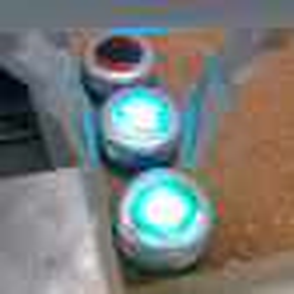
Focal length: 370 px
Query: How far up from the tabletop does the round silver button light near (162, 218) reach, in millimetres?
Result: ~38 millimeters.
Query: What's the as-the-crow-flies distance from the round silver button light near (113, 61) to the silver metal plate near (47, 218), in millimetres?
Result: ~495 millimeters.
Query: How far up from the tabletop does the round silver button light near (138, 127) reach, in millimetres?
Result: ~42 millimeters.
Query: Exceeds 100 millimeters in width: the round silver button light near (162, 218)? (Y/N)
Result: N.
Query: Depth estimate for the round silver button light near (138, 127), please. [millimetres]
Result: ~272 millimeters.
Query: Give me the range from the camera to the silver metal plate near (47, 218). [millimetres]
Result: ~726 millimeters.
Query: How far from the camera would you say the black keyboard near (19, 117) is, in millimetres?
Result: ~1690 millimeters.
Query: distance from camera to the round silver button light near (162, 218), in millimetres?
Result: ~235 millimeters.
